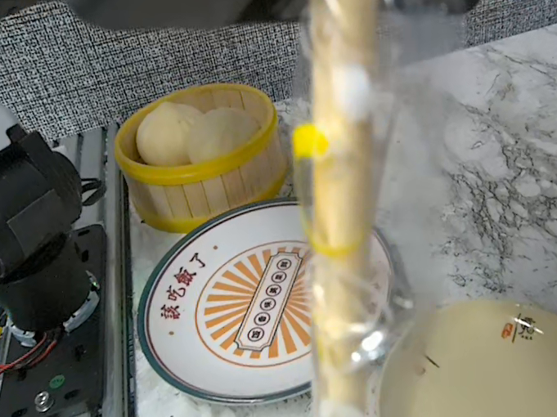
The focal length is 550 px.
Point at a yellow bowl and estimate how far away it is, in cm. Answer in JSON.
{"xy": [176, 193], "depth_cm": 50.8}
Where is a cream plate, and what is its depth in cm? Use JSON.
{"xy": [225, 299], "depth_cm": 45.3}
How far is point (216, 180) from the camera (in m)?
0.509
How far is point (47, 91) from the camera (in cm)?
68.9
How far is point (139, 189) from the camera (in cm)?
52.2
